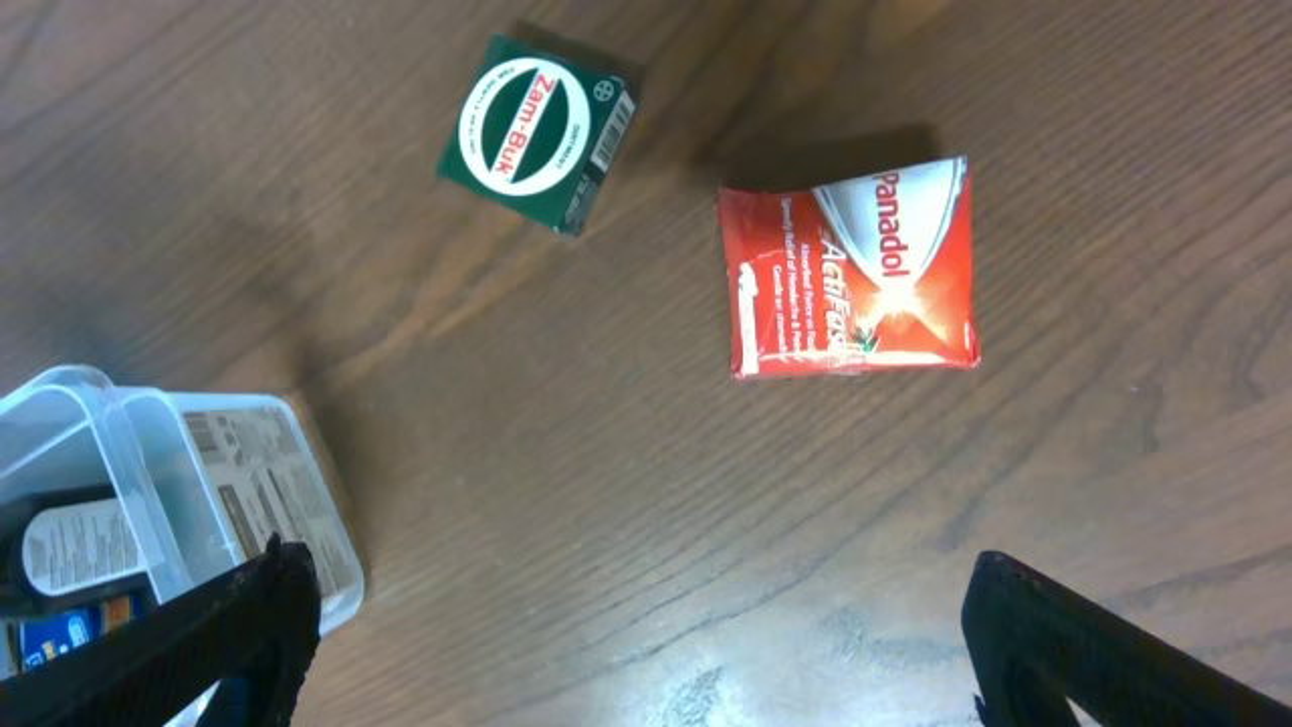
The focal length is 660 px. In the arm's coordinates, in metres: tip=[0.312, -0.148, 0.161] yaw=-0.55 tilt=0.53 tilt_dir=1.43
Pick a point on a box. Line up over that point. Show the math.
Box: at (550, 110)
Spot straight below the gripper: (739, 468)
Error right in the image ≈ -0.072 m
Error up in the image ≈ 0.141 m
Image right, in the arm's axes = (cos(yaw), sin(yaw)) = (cos(-0.55), sin(-0.55)) = (0.853, -0.523)
Image up, in the arm's axes = (-sin(yaw), cos(yaw)) = (0.523, 0.853)
Move = error right × image right + error up × image up = -0.072 × (0.853, -0.523) + 0.141 × (0.523, 0.853) = (0.012, 0.158) m
New position = tip + move = (0.312, -0.148) + (0.012, 0.158) = (0.324, 0.010) m
Distance to move = √(0.012² + 0.158²) = 0.158 m
Lined up already (within 0.02 m)? 0.158 ≥ 0.02, so no
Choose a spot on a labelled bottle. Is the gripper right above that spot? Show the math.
Labelled bottle: at (69, 552)
Spot straight below the gripper: (739, 468)
Error right in the image ≈ -0.264 m
Error up in the image ≈ -0.035 m
Image right, in the arm's axes = (cos(yaw), sin(yaw)) = (cos(-0.55), sin(-0.55)) = (0.853, -0.523)
Image up, in the arm's axes = (-sin(yaw), cos(yaw)) = (0.523, 0.853)
Move = error right × image right + error up × image up = -0.264 × (0.853, -0.523) + (-0.035) × (0.523, 0.853) = (-0.243, 0.108) m
New position = tip + move = (0.312, -0.148) + (-0.243, 0.108) = (0.069, -0.040) m
Distance to move = √((-0.243)² + 0.108²) = 0.266 m
Lined up (within 0.02 m)? 0.266 ≥ 0.02, so no
